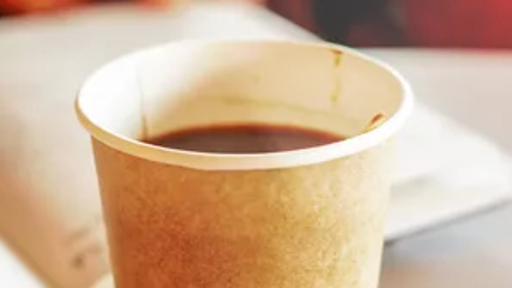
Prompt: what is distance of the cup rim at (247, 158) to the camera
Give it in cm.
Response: Roughly 41.1 cm.

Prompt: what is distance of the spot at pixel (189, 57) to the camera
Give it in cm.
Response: Roughly 47.3 cm.

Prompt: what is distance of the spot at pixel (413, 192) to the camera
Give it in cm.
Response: Roughly 53.8 cm.

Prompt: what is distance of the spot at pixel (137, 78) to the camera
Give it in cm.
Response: Roughly 46.2 cm.

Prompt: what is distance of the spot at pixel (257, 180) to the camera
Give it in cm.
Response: Roughly 41.4 cm.

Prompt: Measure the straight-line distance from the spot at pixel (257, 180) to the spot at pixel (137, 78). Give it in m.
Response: My estimate is 0.063 m.

